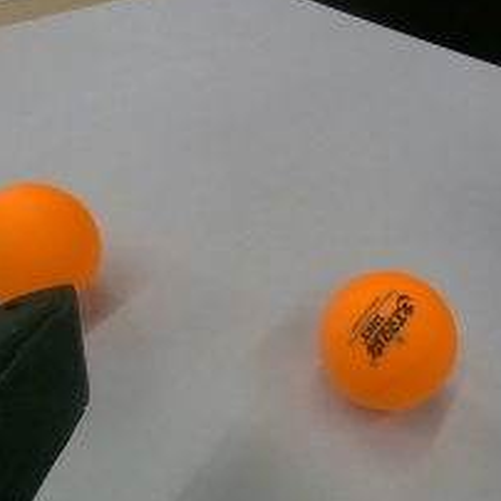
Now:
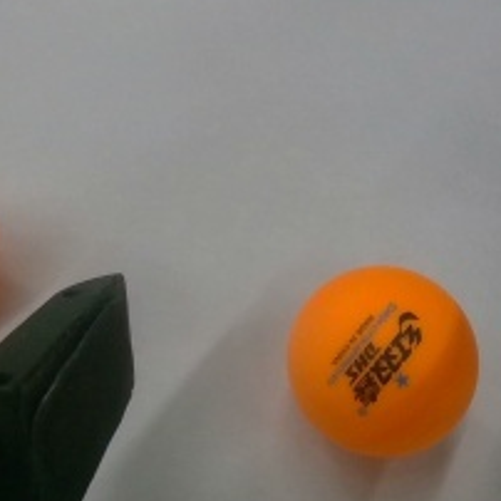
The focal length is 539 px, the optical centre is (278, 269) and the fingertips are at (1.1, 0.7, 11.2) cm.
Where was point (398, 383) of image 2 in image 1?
[397, 341]
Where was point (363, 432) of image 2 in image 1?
[374, 381]
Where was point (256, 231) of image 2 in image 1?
[292, 259]
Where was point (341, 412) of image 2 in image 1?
[357, 366]
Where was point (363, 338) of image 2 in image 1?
[372, 312]
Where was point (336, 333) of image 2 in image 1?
[354, 310]
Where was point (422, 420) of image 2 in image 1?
[416, 371]
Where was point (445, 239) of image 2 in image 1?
[438, 270]
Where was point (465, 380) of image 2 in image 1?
[446, 345]
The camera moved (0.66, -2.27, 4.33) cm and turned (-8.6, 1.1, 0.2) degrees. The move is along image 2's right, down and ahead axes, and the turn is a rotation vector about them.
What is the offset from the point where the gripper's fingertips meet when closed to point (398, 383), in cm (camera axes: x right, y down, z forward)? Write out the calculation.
Same point in image 1: (397, 341)
Lens distortion: small
With the camera's turn undone = (397, 341) rotated by (8.6, -1.1, -0.2) degrees = (385, 259)
Shift in y = 259 - 383 = -124 px
Pixels from centre = 259 - 269 = -10 px
Depth = (focal length · move down - pixels from centre · move ahead) / shift = (539 · (-2.27) - (-10) · 4.33) / (-124) = (-1223.53 - (-43.3)) / (-124) = -1180.23 / (-124) = 9.5 cm
Right of the camera = (x - centre x) · depth / focal length = (398 - 278) · 9.5 / 539 = 2.1 cm
Down from the camera = (y - centre y) · depth / focal length = (383 - 269) · 9.5 / 539 = 2.0 cm
Offset = (right, down, depth) - fingertips = (2.1, 2.0, 9.5) - (1.1, 0.7, 11.2) = (1.0, 1.3, -1.7) cm
Between the fingers? yes
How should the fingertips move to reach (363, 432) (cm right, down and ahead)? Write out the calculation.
Same point in image 1: (374, 381)
Lens distortion: small
With the camera's turn undone = (374, 381) rotated by (8.6, -1.1, -0.2) degrees = (362, 298)
Shift in y = 298 - 432 = -134 px
Pixels from centre = 298 - 269 = 29 px
Depth = (focal length · move down - pixels from centre · move ahead) / shift = (539 · (-2.27) - 29 · 4.33) / (-134) = (-1223.53 - 125.57) / (-134) = -1349.1 / (-134) = 10.1 cm
Right of the camera = (x - centre x) · depth / focal length = (363 - 278) · 10.1 / 539 = 1.6 cm
Down from the camera = (y - centre y) · depth / focal length = (432 - 269) · 10.1 / 539 = 3.1 cm
Offset = (right, down, depth) - fingertips = (1.6, 3.1, 10.1) - (1.1, 0.7, 11.2) = (0.5, 2.4, -1.1) cm
Between the fingers? no
